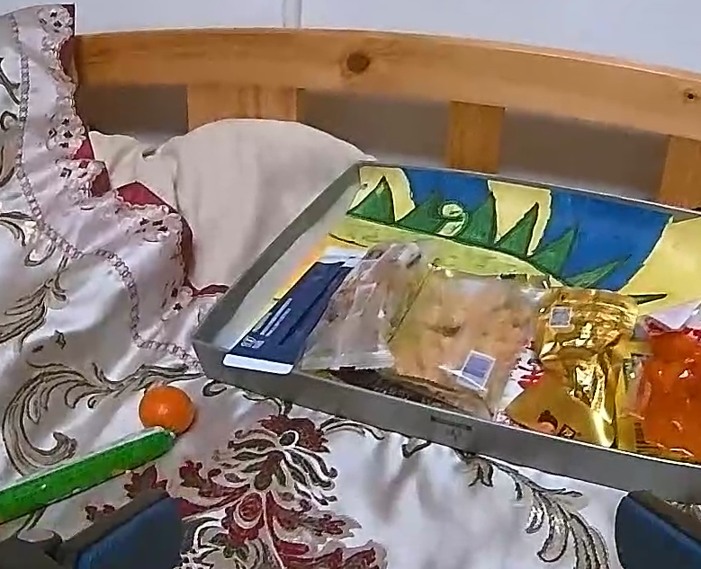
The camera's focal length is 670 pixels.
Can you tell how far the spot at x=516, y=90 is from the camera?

53.3cm

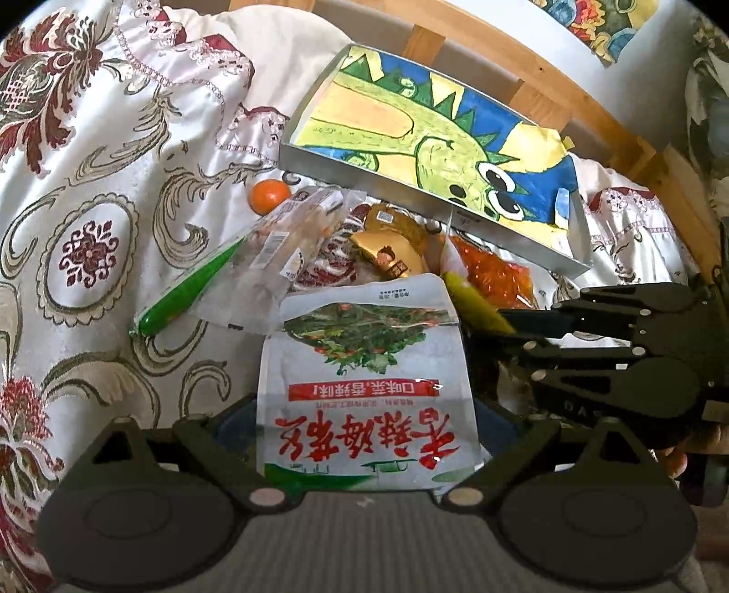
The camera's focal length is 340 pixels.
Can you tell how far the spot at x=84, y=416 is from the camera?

11.3cm

